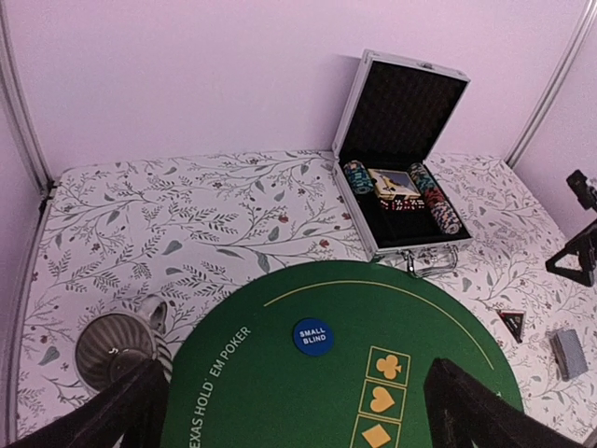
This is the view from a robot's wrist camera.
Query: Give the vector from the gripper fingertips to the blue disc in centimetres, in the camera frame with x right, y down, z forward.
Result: (1.9, 8.7, 27.1)
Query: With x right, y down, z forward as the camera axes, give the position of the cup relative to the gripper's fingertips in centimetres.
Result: (-18.9, 7.6, 19.0)
